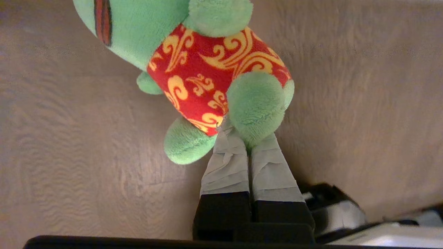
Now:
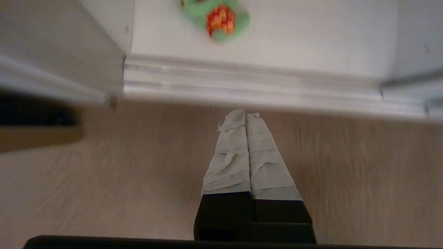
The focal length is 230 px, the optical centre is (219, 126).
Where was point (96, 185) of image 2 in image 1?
[37, 87]
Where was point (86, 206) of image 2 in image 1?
[32, 114]
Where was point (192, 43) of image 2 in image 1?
out of view
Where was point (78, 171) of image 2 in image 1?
[4, 70]
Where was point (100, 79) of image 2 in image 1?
out of view
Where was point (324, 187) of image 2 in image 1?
[305, 78]
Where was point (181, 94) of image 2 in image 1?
out of view
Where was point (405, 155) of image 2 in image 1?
[389, 40]
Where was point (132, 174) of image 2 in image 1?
[82, 71]
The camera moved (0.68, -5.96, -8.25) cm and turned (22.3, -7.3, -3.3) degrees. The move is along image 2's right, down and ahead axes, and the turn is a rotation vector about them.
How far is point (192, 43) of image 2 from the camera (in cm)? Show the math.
Same point in image 1: out of view, so can't triangulate
Depth by eye: about 60.7 cm
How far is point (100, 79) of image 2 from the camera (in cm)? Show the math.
Same point in image 1: out of view, so can't triangulate
Depth by eye: about 45.6 cm
